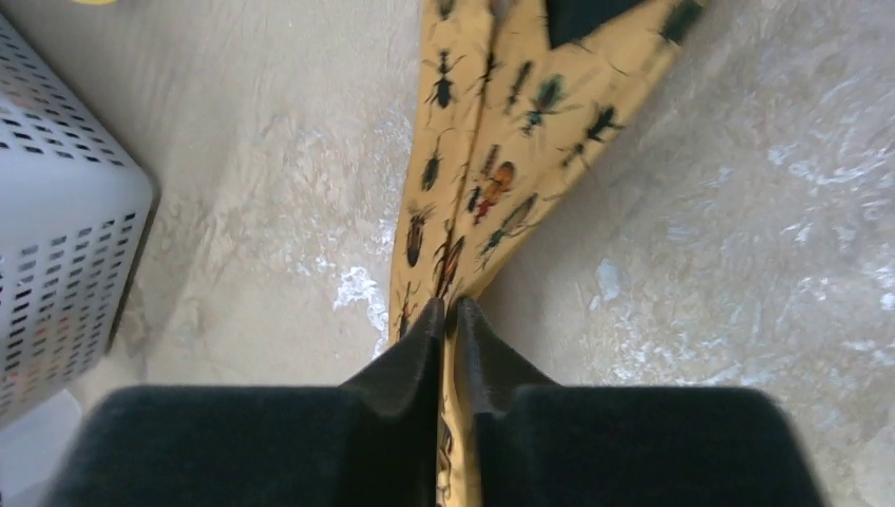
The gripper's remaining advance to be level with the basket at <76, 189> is 9.3cm.
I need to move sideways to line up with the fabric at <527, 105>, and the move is 2.6cm right.
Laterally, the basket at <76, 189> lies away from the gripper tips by 19.4cm left.
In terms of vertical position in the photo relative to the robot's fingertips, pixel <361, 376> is further down.
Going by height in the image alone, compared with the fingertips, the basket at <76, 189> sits higher.
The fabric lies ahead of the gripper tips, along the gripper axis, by 6.0cm.
